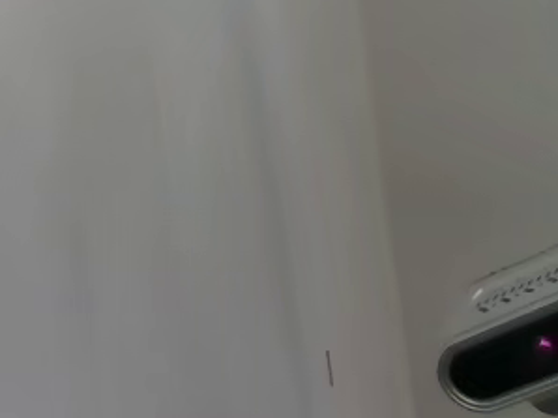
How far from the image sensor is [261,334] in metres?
1.155

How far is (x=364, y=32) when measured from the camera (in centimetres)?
171.6

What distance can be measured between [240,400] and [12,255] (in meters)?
0.392

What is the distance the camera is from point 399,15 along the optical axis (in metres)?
1.705

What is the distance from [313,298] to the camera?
4.340 ft

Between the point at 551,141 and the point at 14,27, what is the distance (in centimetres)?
101.6

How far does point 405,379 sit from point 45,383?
95.8 cm

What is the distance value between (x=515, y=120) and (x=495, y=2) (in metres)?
0.170

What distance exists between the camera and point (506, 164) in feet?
5.414

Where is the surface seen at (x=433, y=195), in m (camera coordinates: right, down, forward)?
(0.220, -0.020, 1.686)

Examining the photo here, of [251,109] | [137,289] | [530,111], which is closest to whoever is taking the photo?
[137,289]

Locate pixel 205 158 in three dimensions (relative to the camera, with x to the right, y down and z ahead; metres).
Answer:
(-0.069, -0.048, 1.073)

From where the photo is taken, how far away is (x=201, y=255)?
103.7cm

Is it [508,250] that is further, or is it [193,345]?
[508,250]

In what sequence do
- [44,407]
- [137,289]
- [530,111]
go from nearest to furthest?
[44,407]
[137,289]
[530,111]

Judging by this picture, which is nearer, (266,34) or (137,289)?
(137,289)

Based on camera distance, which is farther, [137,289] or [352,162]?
[352,162]

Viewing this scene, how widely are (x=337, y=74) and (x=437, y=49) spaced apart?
0.689 feet

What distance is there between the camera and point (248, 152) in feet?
3.881

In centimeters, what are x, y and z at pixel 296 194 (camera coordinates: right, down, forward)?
(2.0, -1.7, 132.0)

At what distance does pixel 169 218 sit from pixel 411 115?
2.568ft

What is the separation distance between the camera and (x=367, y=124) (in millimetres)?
1653

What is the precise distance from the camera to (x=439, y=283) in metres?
1.682
